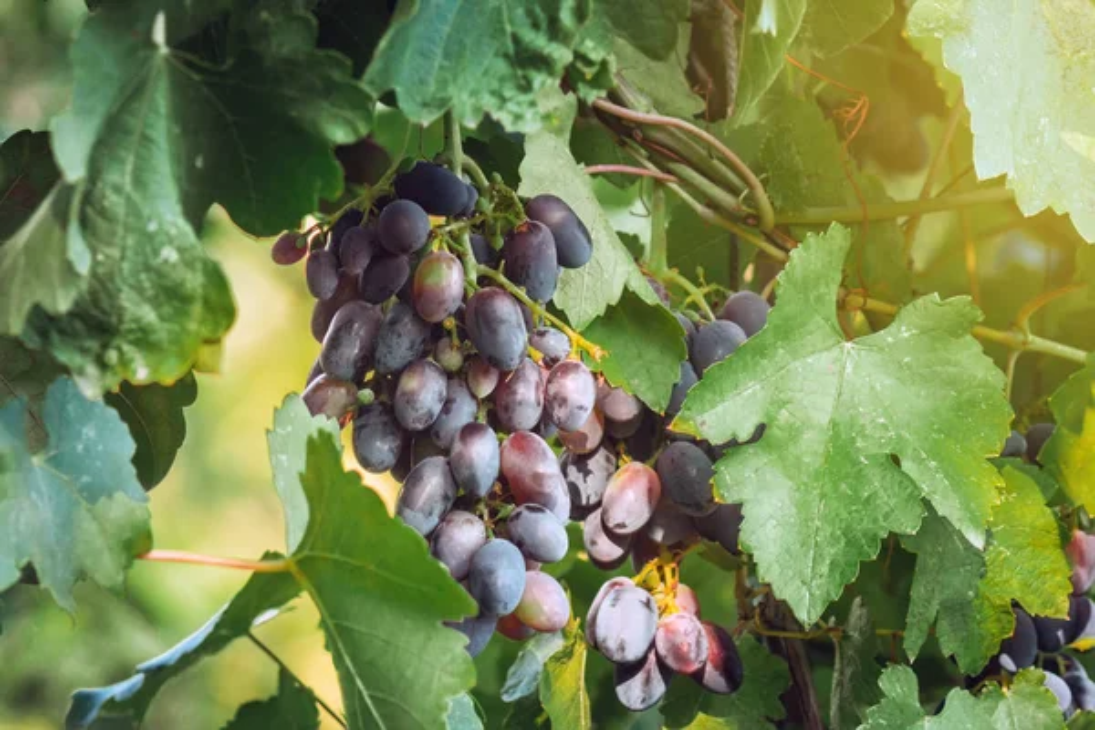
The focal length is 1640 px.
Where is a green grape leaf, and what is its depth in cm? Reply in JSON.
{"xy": [849, 429], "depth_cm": 54.2}
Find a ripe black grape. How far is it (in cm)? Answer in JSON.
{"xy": [497, 327], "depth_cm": 48.3}
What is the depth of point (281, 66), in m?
0.443
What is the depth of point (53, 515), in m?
0.471
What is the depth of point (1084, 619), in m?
0.630
